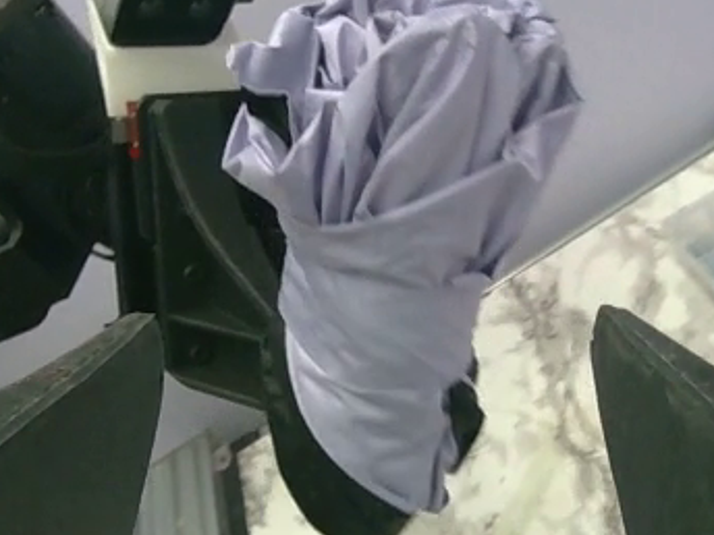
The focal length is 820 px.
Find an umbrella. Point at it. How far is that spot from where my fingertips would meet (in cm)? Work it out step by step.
Where the fingertips would meet: at (376, 327), depth ≈ 14.9 cm
Umbrella: at (426, 81), depth ≈ 16.4 cm
Ahead = object depth - fingertip depth = 16.4 - 14.9 = 1.5 cm
Right of the fingertips ≈ 0.9 cm
Down from the fingertips ≈ -4.7 cm
Total distance = √(ahead² + right² + down²) = √(1.5² + 0.9² + (-4.7)²) = 5.0 cm
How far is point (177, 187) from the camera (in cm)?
27.1
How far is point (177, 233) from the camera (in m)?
0.279
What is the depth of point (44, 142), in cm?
33.3
